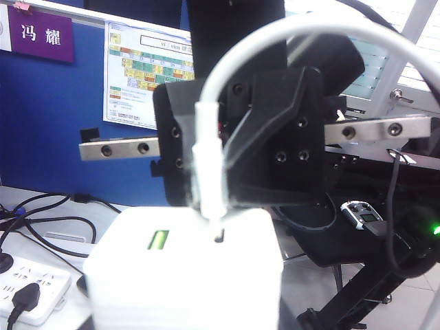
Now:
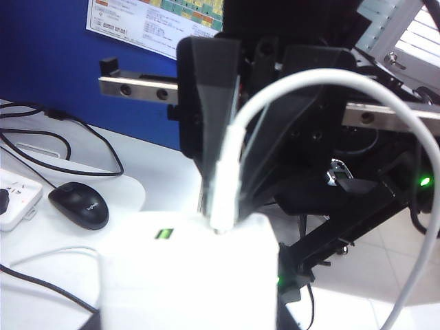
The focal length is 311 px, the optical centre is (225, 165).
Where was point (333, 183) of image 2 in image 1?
[361, 228]
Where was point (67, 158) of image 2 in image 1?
[93, 241]
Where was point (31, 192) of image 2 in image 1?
[61, 281]
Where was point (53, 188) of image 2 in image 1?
[81, 275]
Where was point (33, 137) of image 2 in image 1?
[60, 224]
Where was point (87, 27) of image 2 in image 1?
[104, 119]
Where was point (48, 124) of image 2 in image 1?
[75, 209]
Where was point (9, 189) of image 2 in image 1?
[39, 281]
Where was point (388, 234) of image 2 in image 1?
[433, 273]
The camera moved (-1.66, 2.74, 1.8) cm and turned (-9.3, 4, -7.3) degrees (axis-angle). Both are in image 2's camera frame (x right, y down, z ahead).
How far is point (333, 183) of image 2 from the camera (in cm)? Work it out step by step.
In image 1: (361, 228)
Lens distortion: small
Corrected for the turn = (361, 228) rotated by (9.3, -4, 7.3) degrees = (328, 190)
Shift in y = 190 - 183 = 7 px, too small to triangulate
Estimated depth ≈ 145.5 cm
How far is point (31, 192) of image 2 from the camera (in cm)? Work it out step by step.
In image 1: (61, 281)
Lens distortion: small
Corrected for the turn = (61, 281) rotated by (9.3, -4, 7.3) degrees = (29, 207)
Shift in y = 207 - 192 = 15 px
Pixels from centre = 207 - 165 = 42 px
Depth = (focal length × move down - pixels from centre × move ahead) / shift = (311 × 2.74 - 42 × 1.8) / 15 = (852.14 - 75.6) / 15 = 776.54 / 15 = 51.8 cm
